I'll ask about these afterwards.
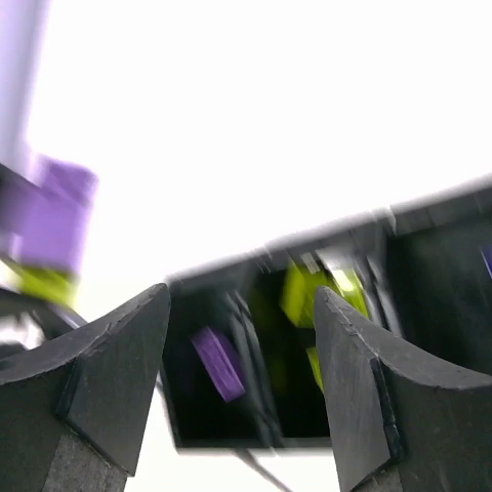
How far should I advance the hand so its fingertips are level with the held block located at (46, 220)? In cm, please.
Around 4 centimetres forward.
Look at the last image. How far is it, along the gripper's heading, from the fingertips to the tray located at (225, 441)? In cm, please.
Close to 1 centimetre.
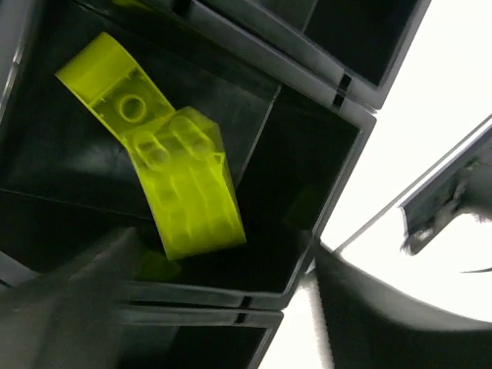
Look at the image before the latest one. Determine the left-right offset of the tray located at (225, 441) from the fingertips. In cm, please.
Probably 2 centimetres left.
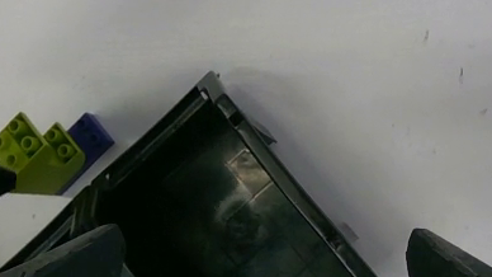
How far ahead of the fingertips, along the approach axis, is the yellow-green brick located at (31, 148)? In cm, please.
14 centimetres more.
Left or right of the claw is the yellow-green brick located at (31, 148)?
Left, no doubt.
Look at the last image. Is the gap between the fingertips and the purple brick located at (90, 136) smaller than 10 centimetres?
No.
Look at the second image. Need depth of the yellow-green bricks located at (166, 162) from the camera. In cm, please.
18 centimetres from the camera.
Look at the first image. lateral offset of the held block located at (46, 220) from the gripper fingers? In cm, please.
Roughly 9 centimetres left.
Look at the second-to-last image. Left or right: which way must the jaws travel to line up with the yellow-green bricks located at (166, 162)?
I'd say left.
